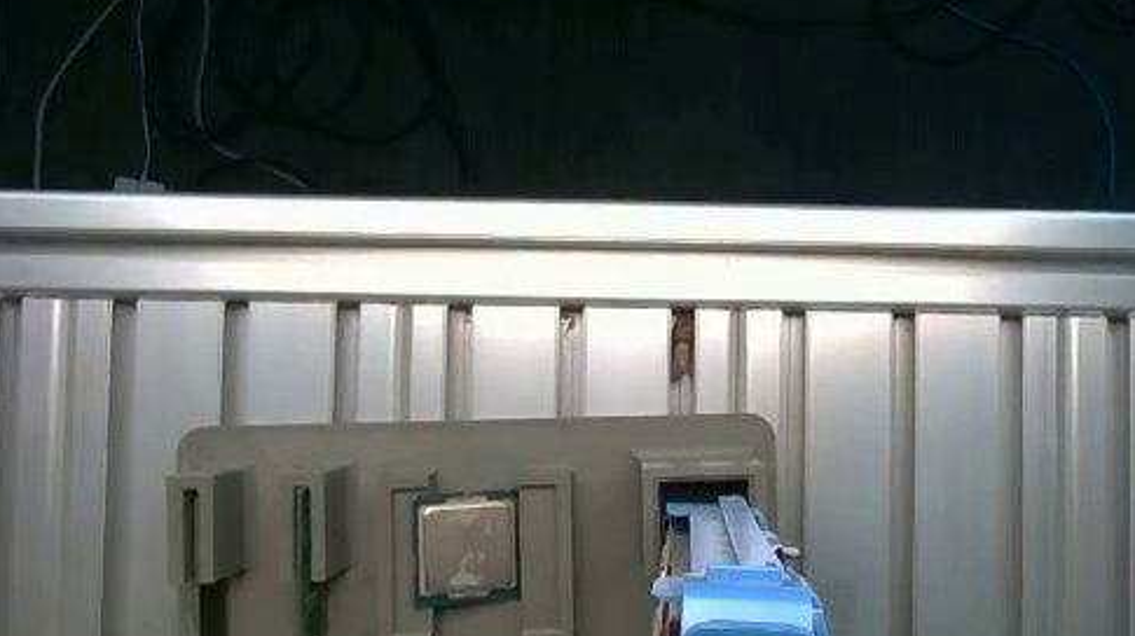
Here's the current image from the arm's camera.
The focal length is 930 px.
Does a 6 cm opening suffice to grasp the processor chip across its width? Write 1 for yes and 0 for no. 1
